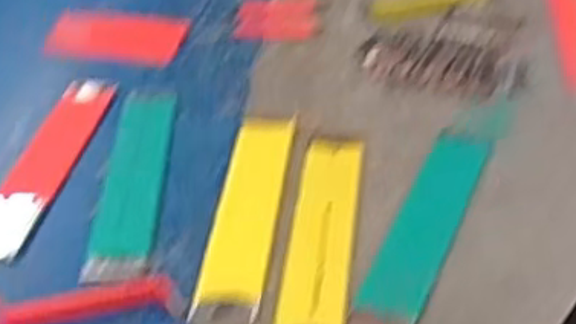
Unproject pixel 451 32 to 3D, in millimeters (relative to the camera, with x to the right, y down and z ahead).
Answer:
(267, -211, 1424)

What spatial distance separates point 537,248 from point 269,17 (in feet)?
2.321

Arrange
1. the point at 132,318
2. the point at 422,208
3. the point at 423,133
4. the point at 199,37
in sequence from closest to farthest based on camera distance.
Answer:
the point at 132,318 < the point at 422,208 < the point at 423,133 < the point at 199,37

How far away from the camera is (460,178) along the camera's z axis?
3.809 feet

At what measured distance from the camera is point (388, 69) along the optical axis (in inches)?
54.55

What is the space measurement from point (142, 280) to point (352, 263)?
253 mm

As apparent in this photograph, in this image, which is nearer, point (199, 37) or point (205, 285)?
point (205, 285)

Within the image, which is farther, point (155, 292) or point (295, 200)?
point (295, 200)

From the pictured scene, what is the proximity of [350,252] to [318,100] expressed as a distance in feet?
1.022

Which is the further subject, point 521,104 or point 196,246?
point 521,104

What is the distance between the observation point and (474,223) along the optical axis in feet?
3.525

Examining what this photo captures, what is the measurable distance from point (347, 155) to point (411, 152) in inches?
3.58

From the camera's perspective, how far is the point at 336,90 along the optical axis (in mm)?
1354

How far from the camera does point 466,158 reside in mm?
1189

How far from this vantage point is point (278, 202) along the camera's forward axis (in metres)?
1.176

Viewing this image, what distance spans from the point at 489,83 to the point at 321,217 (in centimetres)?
37.7

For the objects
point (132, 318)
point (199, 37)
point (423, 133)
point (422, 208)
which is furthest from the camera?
point (199, 37)

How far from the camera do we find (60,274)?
3.712ft

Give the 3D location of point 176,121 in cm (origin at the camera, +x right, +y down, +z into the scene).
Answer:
(-16.4, -6.0, 131.4)

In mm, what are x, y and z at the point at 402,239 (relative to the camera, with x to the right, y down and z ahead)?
(141, 95, 1081)

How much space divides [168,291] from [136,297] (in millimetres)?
36

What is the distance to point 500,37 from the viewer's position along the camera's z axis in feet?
4.597

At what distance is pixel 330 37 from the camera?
1498 mm
